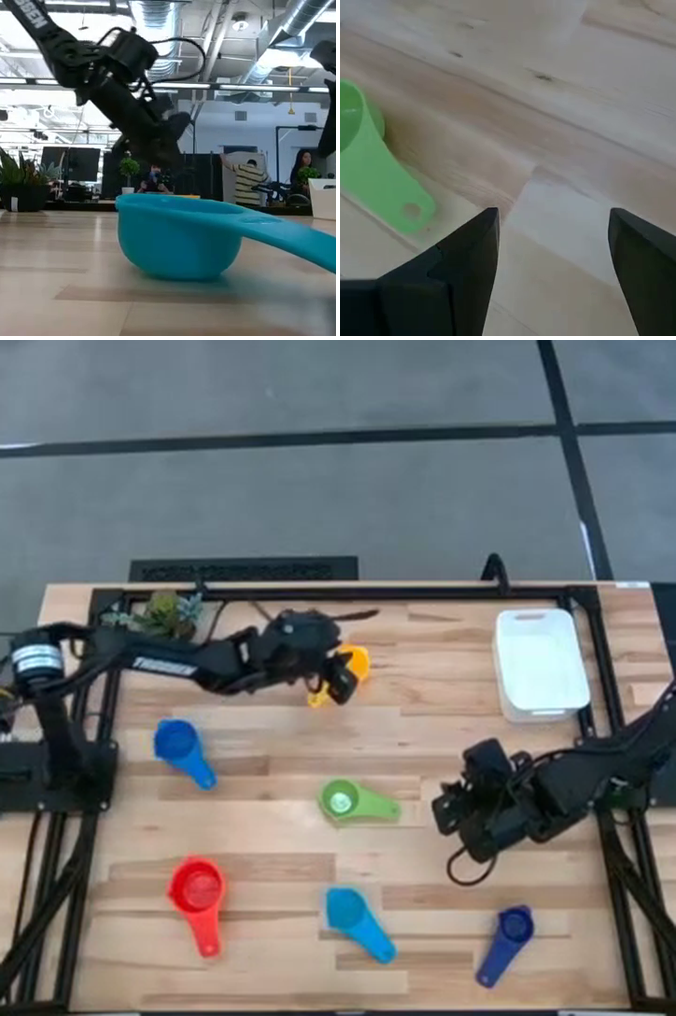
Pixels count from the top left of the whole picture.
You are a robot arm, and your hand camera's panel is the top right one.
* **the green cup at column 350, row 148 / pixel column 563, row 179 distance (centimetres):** 14
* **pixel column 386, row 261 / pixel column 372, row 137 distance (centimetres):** 8
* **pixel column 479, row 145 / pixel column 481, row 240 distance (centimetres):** 14
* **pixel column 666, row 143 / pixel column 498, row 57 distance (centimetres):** 14
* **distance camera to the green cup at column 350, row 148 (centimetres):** 20
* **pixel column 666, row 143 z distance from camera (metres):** 0.18
